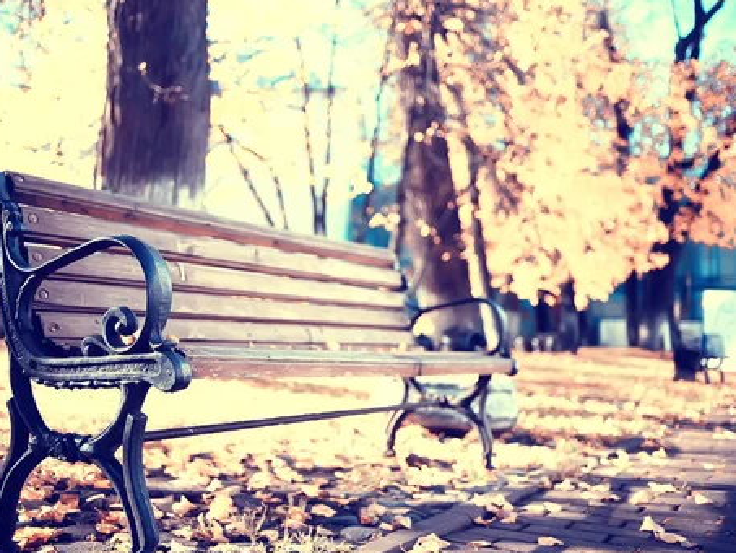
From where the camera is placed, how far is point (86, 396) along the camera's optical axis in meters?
6.01

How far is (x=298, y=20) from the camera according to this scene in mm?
9236

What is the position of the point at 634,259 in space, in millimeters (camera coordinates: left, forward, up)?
(-5517, 17657, 353)

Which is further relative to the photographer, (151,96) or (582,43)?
(582,43)

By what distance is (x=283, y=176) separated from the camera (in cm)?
1049

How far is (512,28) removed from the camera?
32.7 ft

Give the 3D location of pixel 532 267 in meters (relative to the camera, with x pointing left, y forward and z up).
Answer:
(-3.12, 16.16, 0.17)

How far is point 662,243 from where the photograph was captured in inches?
699

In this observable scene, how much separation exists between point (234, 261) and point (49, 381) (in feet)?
4.60

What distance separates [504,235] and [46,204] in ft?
50.1

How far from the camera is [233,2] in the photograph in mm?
8701

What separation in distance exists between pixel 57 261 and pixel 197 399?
4.21 m

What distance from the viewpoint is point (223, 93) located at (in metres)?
9.30

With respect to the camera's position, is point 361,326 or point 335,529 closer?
point 335,529

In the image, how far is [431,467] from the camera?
4834 millimetres

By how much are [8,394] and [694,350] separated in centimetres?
1146

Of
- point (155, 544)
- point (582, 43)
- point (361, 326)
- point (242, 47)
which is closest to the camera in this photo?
point (155, 544)

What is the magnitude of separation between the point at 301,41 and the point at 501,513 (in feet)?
23.6

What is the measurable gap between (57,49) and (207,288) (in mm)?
5507

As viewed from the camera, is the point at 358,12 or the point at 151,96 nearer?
the point at 151,96

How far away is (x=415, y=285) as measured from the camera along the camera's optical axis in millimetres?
9357

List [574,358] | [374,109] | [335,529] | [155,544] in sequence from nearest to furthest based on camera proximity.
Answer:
[155,544] < [335,529] < [374,109] < [574,358]

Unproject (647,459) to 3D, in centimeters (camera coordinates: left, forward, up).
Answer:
(-182, 556, -119)
